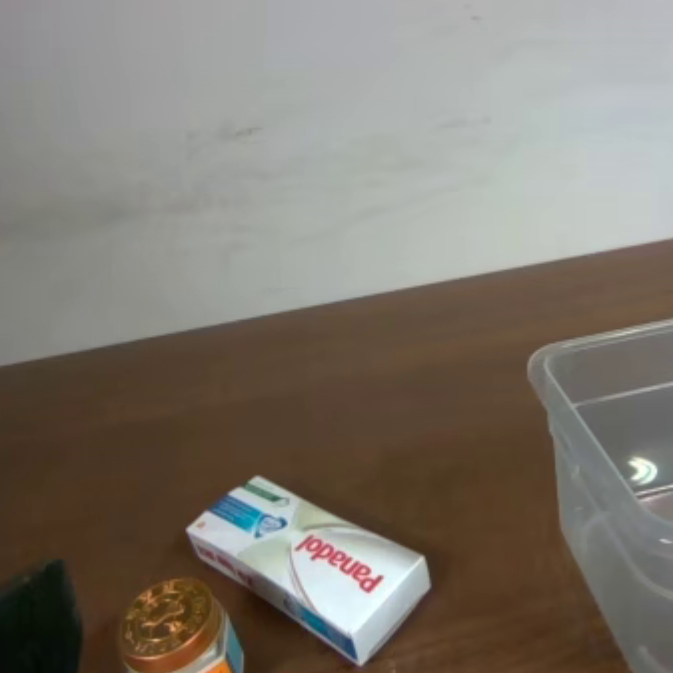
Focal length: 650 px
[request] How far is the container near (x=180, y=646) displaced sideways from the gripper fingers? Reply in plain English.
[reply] About 8.0 centimetres left, I think.
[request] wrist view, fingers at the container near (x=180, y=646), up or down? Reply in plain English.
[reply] Down, in the camera frame.
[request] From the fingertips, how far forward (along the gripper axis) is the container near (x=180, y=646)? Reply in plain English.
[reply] Roughly 9.8 centimetres ahead of the tips.
